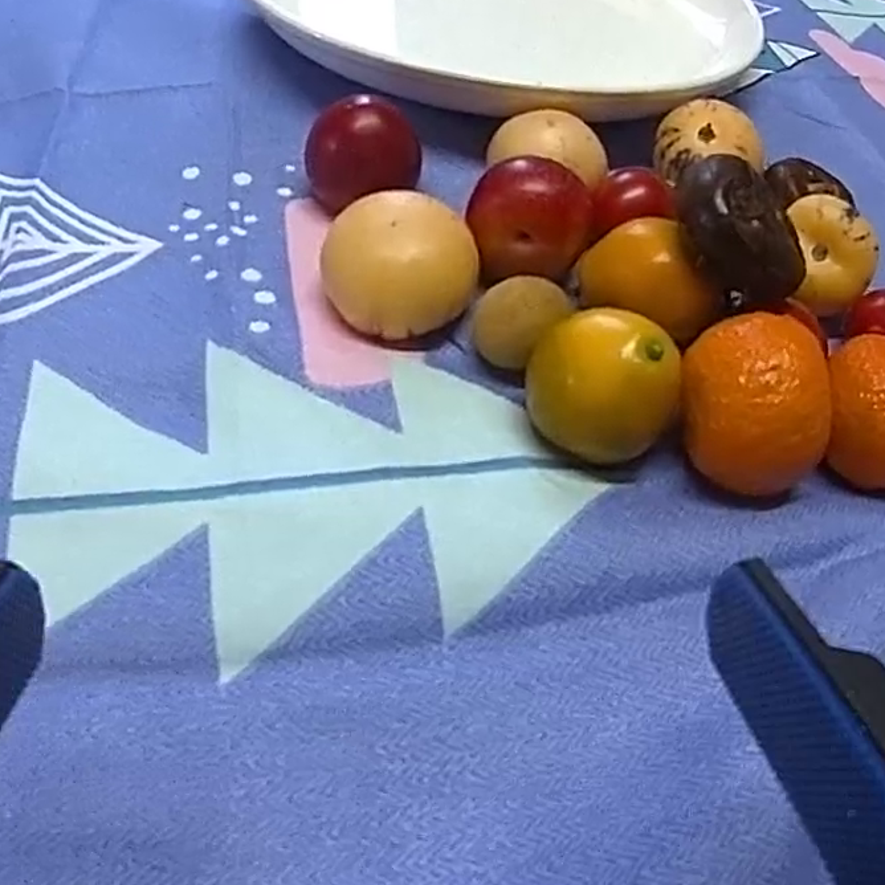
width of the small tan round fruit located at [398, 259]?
About 4.5 cm.
